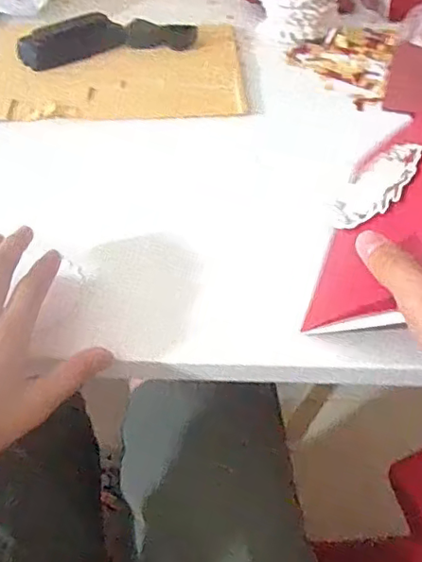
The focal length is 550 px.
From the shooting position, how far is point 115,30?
564 mm

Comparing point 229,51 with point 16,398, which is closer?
point 16,398

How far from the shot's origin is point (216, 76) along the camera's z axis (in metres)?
0.54

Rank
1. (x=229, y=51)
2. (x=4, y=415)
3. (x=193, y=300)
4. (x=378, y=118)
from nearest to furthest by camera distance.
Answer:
(x=4, y=415), (x=193, y=300), (x=378, y=118), (x=229, y=51)

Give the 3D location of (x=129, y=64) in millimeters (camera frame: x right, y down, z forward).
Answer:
(-83, -220, 543)

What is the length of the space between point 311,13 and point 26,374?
47.6 centimetres

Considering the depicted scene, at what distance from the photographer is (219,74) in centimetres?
54.6

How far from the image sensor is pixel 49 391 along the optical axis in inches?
11.44

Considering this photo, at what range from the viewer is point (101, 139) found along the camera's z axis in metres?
0.46

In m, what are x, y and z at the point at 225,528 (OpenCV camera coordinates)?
(0.008, 0.155, 0.358)

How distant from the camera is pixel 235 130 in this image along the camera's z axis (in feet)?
1.59

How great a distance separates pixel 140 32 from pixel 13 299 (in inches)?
15.29

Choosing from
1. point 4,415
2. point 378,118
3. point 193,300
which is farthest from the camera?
point 378,118

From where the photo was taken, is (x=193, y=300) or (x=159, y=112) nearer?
(x=193, y=300)

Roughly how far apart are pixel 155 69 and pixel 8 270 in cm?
31.9

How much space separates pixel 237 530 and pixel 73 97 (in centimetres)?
39.1

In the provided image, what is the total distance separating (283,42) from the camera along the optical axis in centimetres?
59.4

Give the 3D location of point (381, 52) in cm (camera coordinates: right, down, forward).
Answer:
(17.5, -23.7, 57.6)

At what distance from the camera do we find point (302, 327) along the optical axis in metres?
0.34

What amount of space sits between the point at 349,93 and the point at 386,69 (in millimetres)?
57

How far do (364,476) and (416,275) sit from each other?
63.3 cm

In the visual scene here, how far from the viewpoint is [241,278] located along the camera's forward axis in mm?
369

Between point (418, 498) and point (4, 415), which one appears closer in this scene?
point (4, 415)
